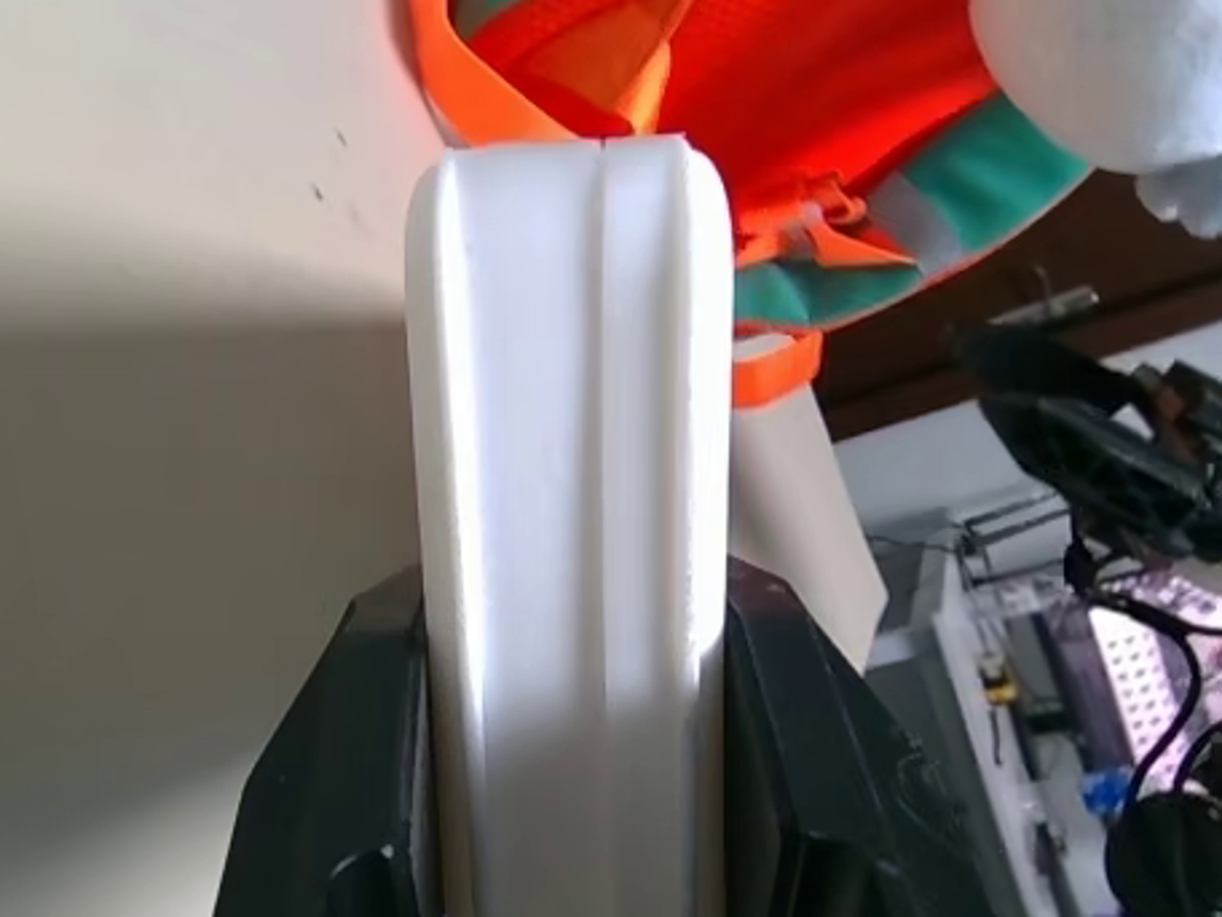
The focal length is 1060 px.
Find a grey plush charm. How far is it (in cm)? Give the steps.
Location: (1204, 194)
Edges: (1191, 166), (1213, 237)
Size in the image = sqrt((1213 - 1191)^2 + (237 - 166)^2) = 74 px
Real size: about 2.1 cm
Depth = focal length * real size / size in the image = 1060 * 2.1 / 74 = 30.1 cm
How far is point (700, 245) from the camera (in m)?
0.09
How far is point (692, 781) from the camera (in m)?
0.10
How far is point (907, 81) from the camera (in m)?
0.33
